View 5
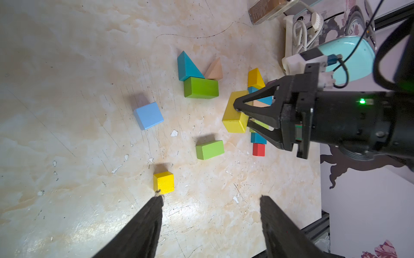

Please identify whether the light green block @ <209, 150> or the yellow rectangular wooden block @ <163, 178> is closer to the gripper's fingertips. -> yellow rectangular wooden block
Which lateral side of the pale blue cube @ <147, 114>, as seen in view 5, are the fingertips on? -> right
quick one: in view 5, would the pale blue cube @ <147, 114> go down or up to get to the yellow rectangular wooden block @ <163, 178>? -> down
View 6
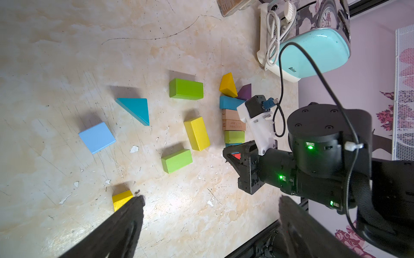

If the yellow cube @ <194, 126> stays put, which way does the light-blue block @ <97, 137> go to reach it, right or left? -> right
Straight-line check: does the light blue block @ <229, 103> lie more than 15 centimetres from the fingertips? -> yes
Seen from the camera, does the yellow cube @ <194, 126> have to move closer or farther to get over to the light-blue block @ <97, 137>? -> closer
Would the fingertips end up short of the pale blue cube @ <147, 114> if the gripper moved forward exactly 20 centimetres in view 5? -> no
